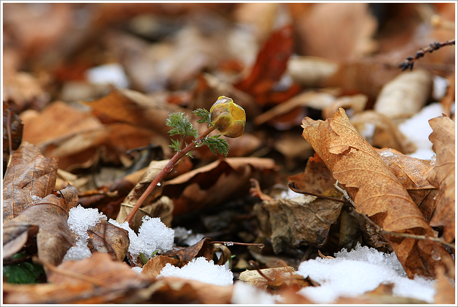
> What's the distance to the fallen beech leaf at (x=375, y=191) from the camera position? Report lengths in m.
0.195 m.
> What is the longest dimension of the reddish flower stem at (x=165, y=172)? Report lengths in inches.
2.3 in.
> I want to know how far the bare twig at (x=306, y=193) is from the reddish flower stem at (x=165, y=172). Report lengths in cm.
6.5 cm.
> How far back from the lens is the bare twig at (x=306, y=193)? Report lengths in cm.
21.9 cm.
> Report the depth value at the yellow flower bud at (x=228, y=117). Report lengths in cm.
20.1 cm.
